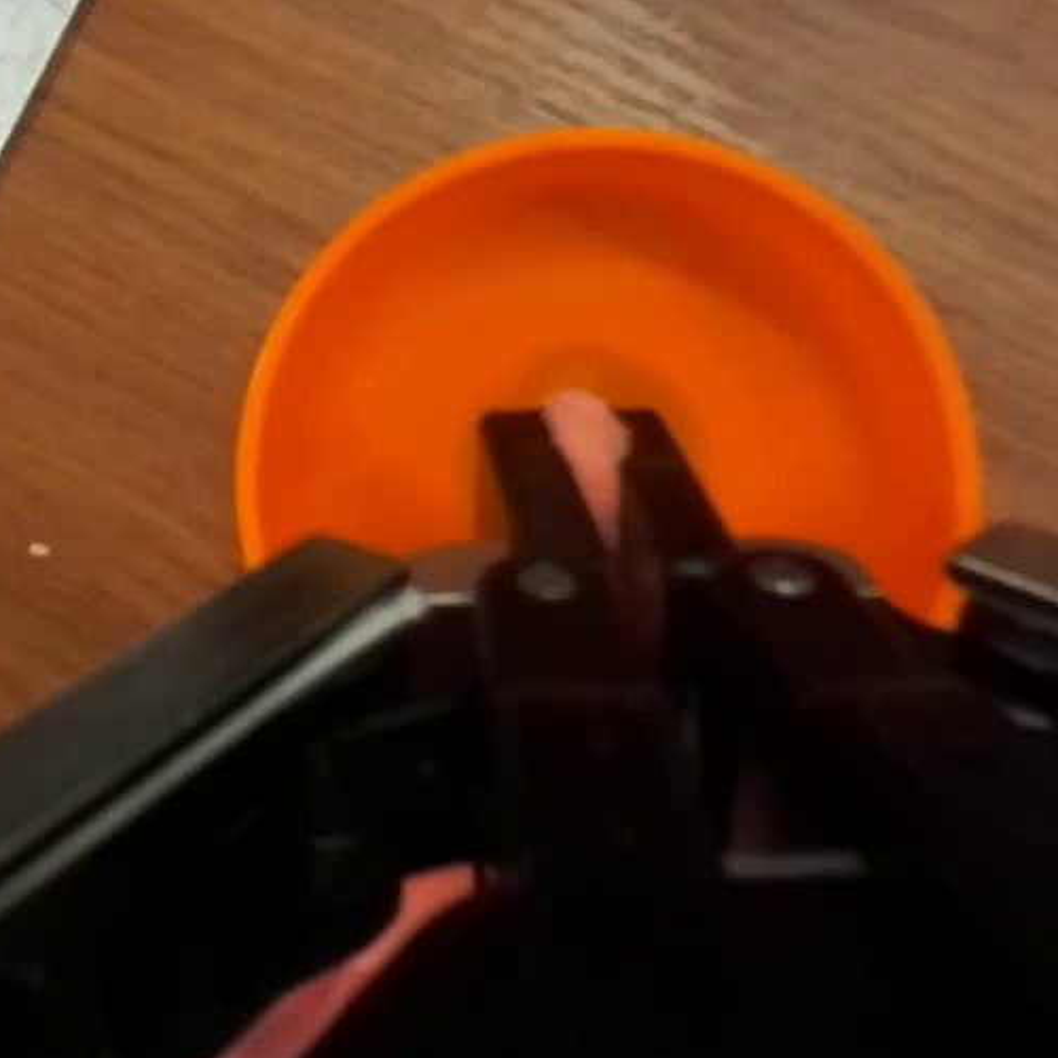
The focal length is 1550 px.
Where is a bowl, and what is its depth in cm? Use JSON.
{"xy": [424, 269], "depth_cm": 20.3}
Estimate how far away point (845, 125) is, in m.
0.223
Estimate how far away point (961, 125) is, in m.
0.221
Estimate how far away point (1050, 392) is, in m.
0.214
